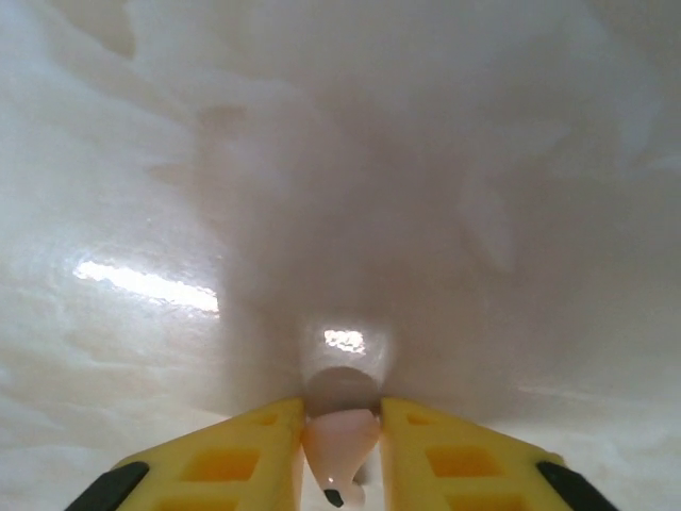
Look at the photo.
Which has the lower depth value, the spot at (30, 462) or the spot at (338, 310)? The spot at (338, 310)
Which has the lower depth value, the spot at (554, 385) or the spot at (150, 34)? The spot at (150, 34)
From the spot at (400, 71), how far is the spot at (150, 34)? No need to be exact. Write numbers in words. Four centimetres
